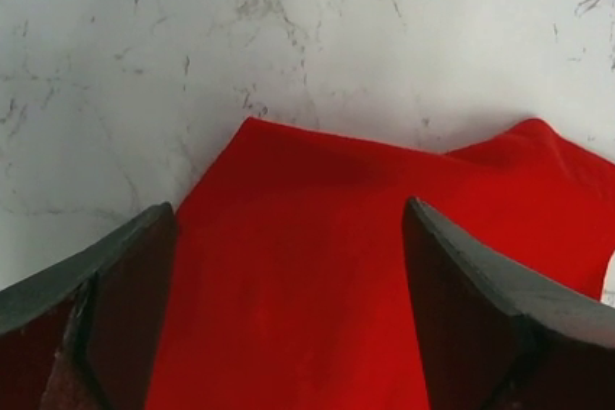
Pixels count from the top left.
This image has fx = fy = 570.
> Measure how far the red cloth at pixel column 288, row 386 is from the gripper's fingertips. Tell me briefly.
Around 5.9 cm to the red cloth.
